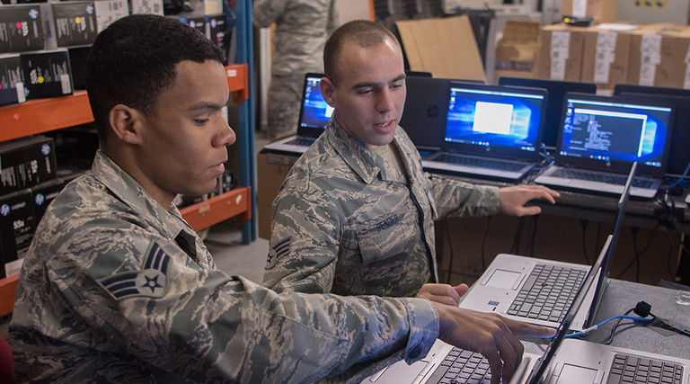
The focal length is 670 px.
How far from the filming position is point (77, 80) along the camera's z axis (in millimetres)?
2971

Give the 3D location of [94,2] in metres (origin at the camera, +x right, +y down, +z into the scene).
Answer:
(-1.08, -0.82, 2.92)

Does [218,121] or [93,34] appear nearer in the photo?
[218,121]

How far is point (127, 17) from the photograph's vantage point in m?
1.02

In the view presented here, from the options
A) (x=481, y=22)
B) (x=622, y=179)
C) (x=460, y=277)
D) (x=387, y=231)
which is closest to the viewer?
(x=387, y=231)

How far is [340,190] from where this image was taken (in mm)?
1583

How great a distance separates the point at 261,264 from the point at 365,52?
2342mm

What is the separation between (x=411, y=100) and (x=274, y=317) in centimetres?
239

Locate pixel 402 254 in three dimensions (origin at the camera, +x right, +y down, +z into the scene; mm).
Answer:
(144, 159, 1707)

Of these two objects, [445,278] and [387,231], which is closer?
[387,231]

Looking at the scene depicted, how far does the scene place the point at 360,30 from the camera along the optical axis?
1.66m

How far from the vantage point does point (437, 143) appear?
3.17 metres

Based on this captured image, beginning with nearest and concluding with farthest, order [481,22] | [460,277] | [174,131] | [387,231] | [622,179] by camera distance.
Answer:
[174,131] < [387,231] < [622,179] < [460,277] < [481,22]

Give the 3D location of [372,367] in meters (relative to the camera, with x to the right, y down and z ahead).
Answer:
(0.04, 0.26, 0.99)

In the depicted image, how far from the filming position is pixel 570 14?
5547 mm

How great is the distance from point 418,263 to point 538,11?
6.69 meters

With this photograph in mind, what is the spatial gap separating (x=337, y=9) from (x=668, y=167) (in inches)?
116

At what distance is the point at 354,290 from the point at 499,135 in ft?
4.85

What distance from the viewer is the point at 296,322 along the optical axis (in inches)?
35.1

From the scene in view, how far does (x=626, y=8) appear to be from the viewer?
24.3 feet

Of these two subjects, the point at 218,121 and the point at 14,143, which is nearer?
the point at 218,121

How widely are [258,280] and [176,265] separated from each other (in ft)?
9.02

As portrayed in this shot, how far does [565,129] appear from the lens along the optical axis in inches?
108
